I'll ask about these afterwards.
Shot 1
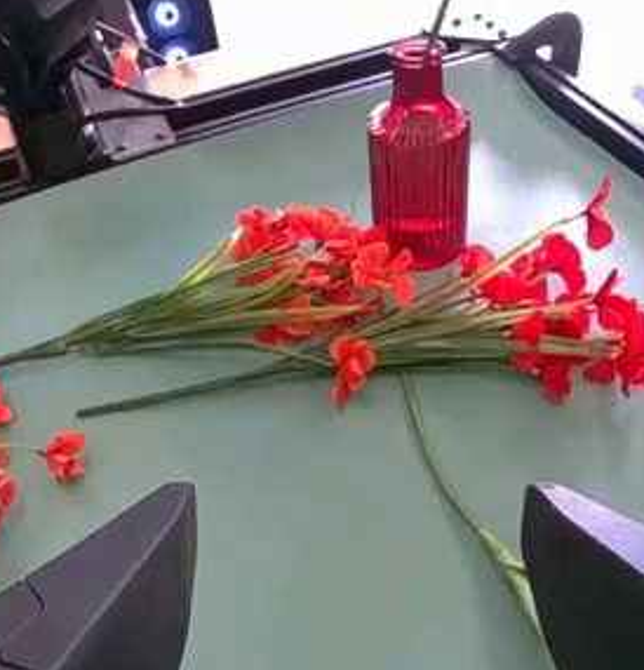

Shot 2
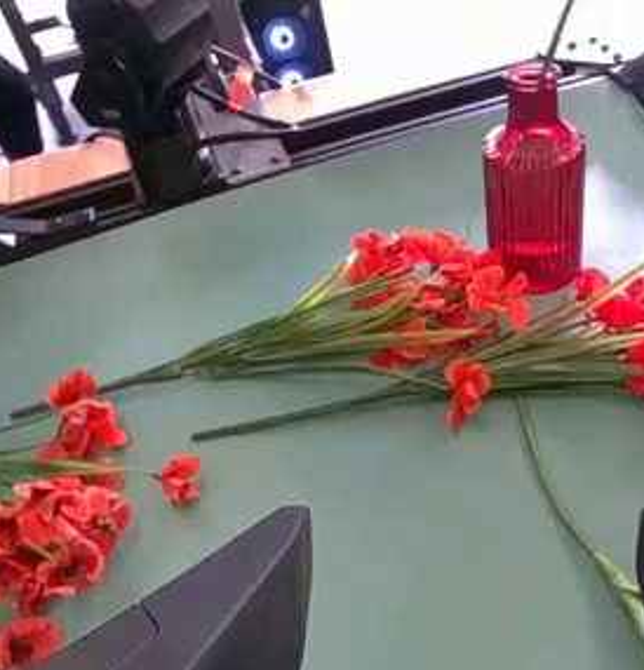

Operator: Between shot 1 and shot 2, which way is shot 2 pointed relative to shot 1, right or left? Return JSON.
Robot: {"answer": "left"}
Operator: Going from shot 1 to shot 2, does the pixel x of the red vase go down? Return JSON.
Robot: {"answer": "no"}
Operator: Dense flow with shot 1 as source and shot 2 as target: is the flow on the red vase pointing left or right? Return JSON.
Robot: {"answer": "right"}
